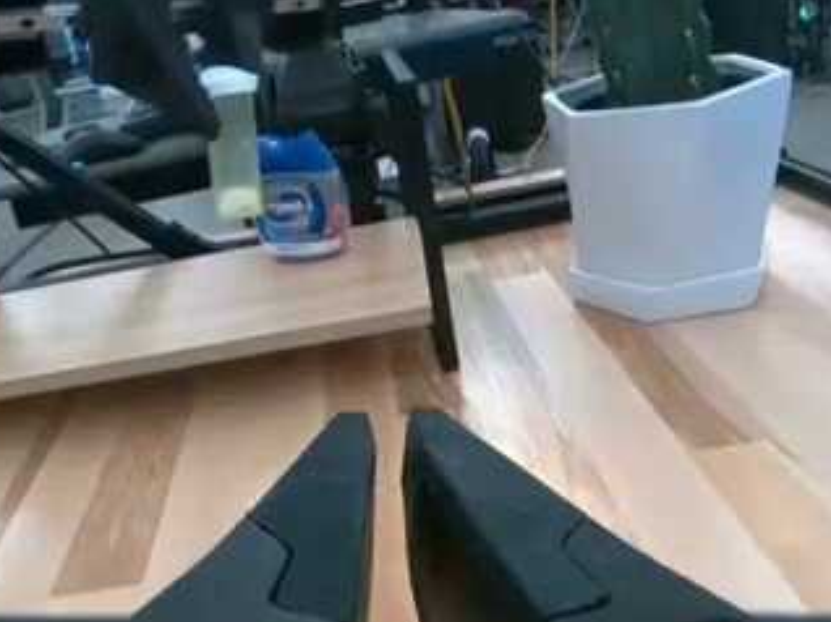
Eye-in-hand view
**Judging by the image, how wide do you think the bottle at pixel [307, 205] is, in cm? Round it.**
Approximately 7 cm

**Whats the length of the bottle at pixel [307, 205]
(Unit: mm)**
Approximately 101 mm

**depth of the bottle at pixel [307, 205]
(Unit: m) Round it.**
Approximately 0.67 m

